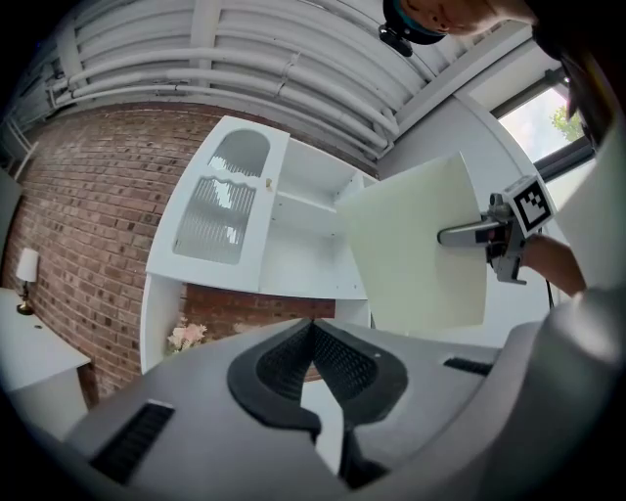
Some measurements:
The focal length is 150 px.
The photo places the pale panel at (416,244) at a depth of 227 millimeters.
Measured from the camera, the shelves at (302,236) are 738 millimeters away.
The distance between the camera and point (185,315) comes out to 483 millimeters.
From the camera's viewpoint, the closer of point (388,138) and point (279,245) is point (279,245).
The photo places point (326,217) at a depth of 602 millimeters.
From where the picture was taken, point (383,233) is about 251 millimeters away.
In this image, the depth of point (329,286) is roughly 735 millimeters.
